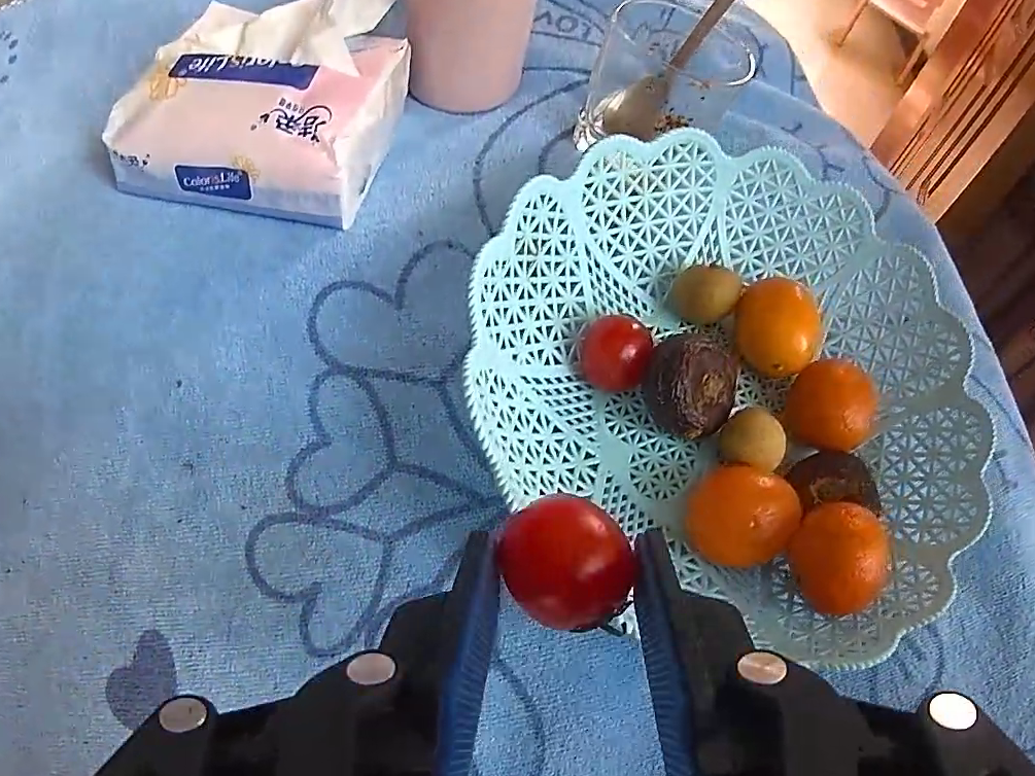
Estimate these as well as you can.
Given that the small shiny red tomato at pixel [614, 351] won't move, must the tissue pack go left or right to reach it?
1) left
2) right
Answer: 2
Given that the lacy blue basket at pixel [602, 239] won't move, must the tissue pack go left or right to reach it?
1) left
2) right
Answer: 2
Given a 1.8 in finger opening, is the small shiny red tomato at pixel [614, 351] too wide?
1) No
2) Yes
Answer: 1
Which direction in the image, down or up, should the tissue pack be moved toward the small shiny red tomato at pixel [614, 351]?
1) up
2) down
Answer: 2
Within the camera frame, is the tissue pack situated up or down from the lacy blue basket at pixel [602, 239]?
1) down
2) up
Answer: 2
